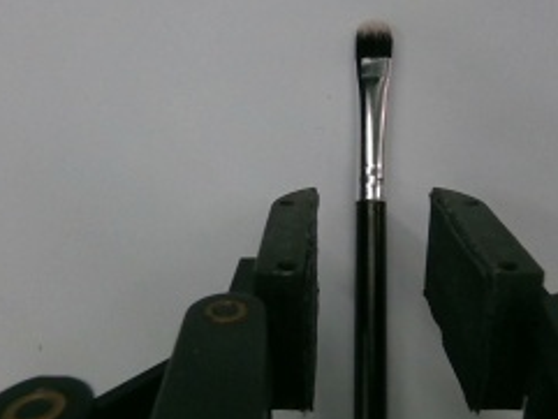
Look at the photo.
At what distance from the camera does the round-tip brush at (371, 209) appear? 12.1 centimetres
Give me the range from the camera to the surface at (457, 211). 8.4 centimetres
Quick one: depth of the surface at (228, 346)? 6.4 centimetres
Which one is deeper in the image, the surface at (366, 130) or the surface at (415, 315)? the surface at (366, 130)
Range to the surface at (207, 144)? 13.5 centimetres
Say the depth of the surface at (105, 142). 13.9 centimetres
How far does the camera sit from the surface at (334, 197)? 12.7 centimetres
